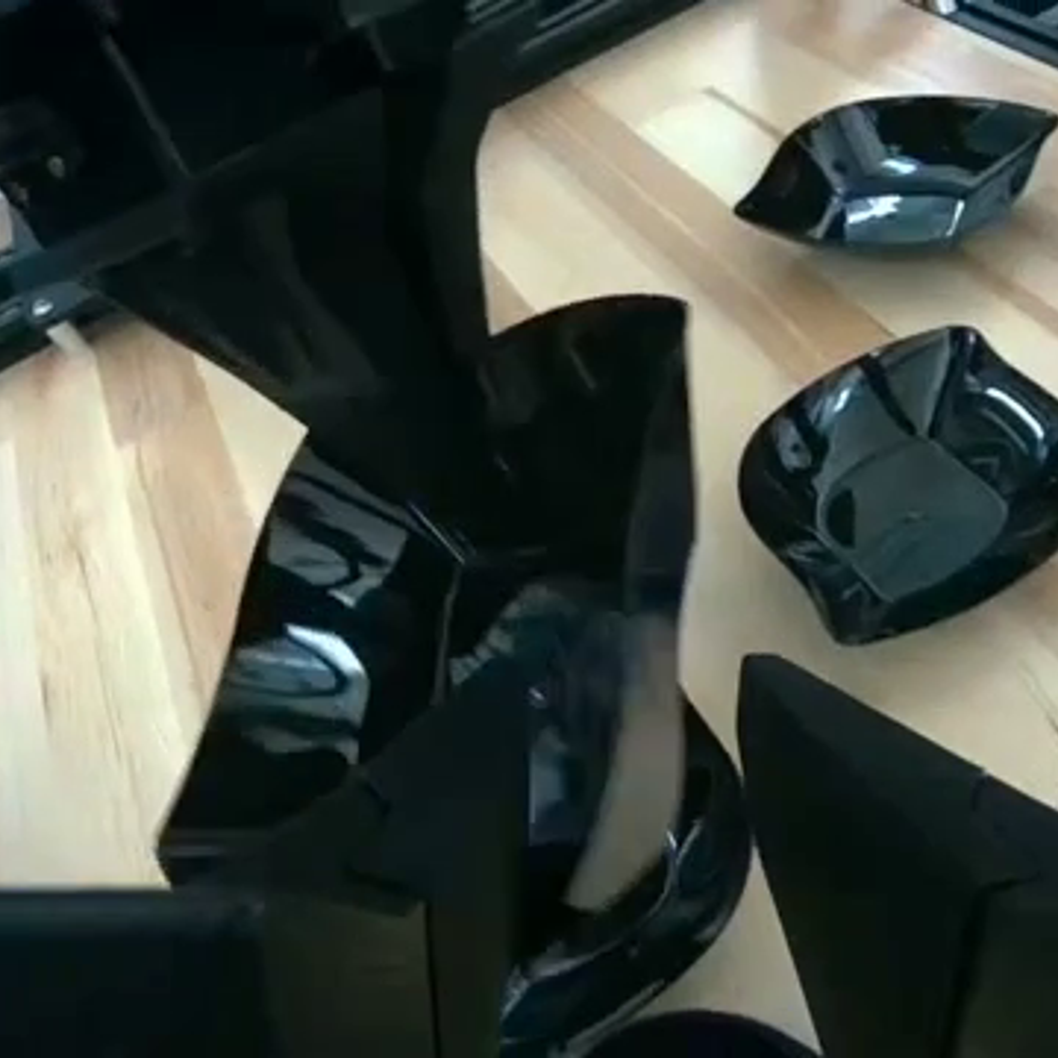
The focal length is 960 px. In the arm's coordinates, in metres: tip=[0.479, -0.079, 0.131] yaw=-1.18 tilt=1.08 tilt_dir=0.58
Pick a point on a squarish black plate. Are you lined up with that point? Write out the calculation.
Squarish black plate: pixel (921, 468)
Going straight down, the gripper lands at: (806, 1007)
Offset right in the picture ≈ 0.056 m
Offset up in the picture ≈ 0.127 m
Picture right, in the arm's axes = (cos(yaw), sin(yaw)) = (cos(-1.18), sin(-1.18)) = (0.381, -0.925)
Picture up, in the arm's axes = (-sin(yaw), cos(yaw)) = (0.925, 0.381)
Move = offset right × picture right + offset up × picture up = 0.056 × (0.381, -0.925) + 0.127 × (0.925, 0.381) = (0.139, -0.003) m
New position = tip + move = (0.479, -0.079) + (0.139, -0.003) = (0.618, -0.082) m
Distance to move = √(0.139² + (-0.003)²) = 0.139 m
Lined up (within 0.02 m)? 0.139 ≥ 0.02, so no
